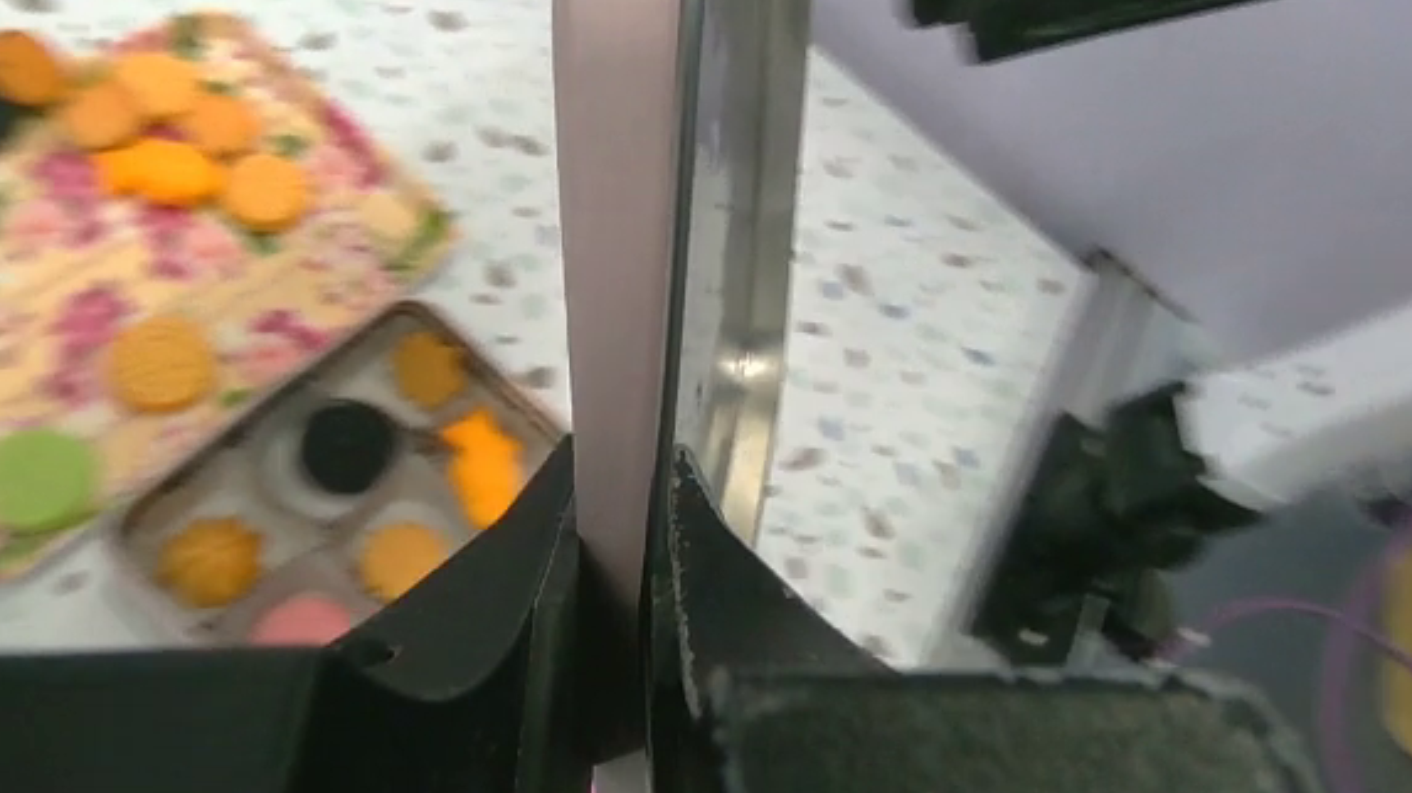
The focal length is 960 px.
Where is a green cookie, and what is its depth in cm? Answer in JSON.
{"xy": [38, 471], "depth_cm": 41.0}
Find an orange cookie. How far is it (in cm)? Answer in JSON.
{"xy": [267, 193], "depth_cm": 51.7}
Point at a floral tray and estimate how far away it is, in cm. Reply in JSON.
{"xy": [11, 267], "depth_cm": 45.4}
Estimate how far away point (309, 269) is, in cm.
51.7
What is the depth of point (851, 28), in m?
0.821
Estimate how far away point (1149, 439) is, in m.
0.533
